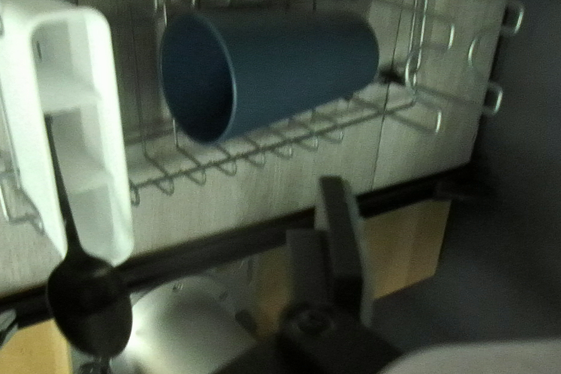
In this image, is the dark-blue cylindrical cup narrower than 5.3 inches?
yes
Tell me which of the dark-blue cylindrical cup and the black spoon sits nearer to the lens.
the black spoon
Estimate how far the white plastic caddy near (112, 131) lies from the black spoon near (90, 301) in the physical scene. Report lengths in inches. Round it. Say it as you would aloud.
four inches
